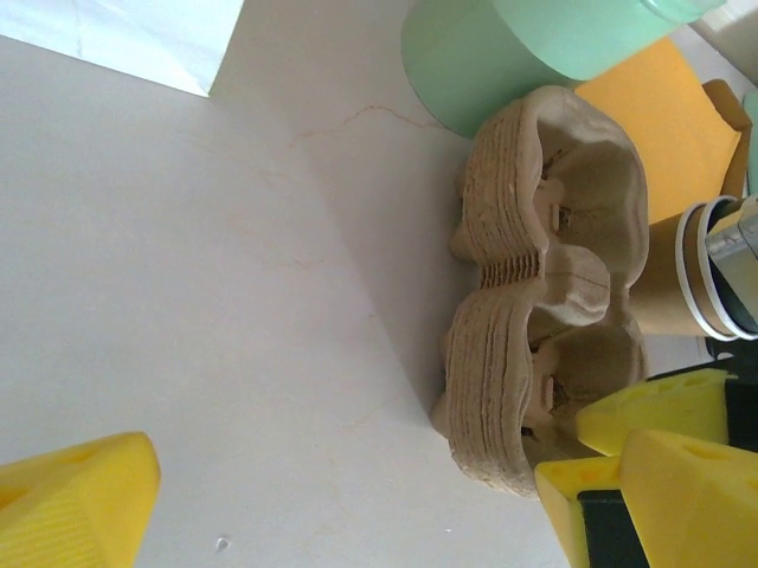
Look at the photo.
Prompt: To find the carrier seen at <533, 296> in the image after spotting the orange envelope seen at <663, 118>, should I look right or left?
Response: left

Prompt: Poking the carrier seen at <533, 296> so it drifts toward the orange envelope seen at <663, 118>: left or right side, as the camera sees it?
Response: left

